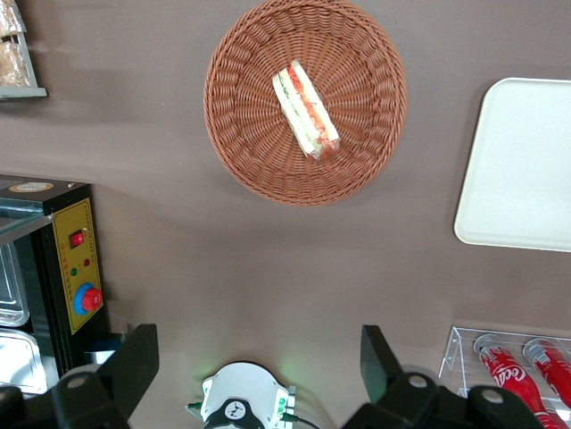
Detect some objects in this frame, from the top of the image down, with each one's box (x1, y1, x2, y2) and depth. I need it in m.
1. brown wicker basket: [204, 0, 407, 206], 0.515 m
2. gray rack: [0, 32, 47, 100], 0.541 m
3. wrapped sandwich: [272, 61, 339, 160], 0.447 m
4. white tray: [454, 78, 571, 251], 0.562 m
5. black and yellow oven: [0, 175, 109, 395], 0.577 m
6. metal tray: [0, 243, 29, 327], 0.604 m
7. clear plastic bin: [439, 327, 571, 425], 0.690 m
8. metal tray: [0, 329, 47, 394], 0.643 m
9. red soda bottle: [474, 334, 560, 429], 0.568 m
10. red soda bottle: [524, 338, 571, 408], 0.626 m

